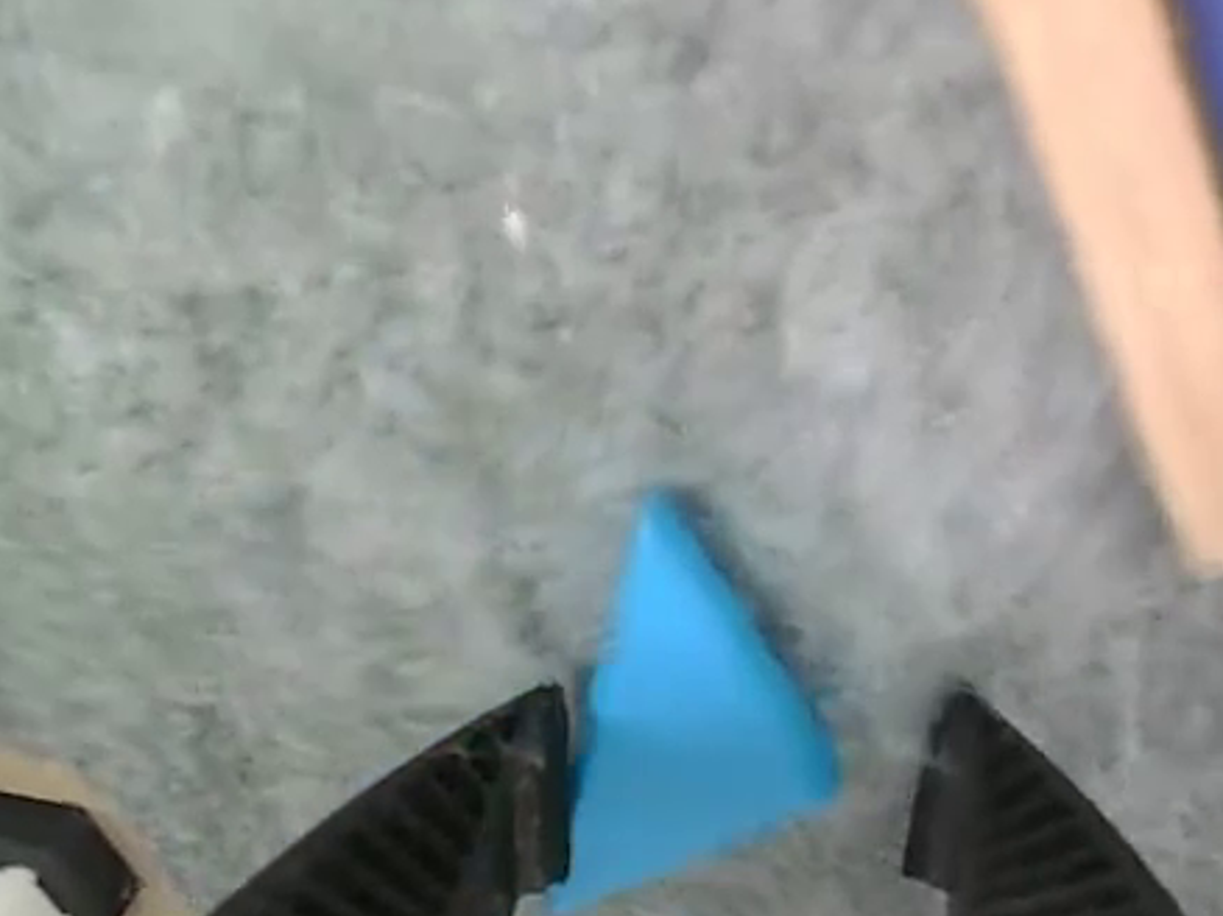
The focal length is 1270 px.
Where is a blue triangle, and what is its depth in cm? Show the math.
Position in the image: (685, 713)
Opposite edges: (580, 697), (831, 736)
Size in pixels = sqrt((831 - 580)**2 + (736 - 697)**2) = 254 px
Physical size ~ 2.3 cm
Distance from the camera = focal length * physical size / size in pixels = 1270 * 2.3 / 254 = 11.5 cm
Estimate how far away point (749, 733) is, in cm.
11.2
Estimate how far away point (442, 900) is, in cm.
9.8
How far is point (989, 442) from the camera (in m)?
0.105
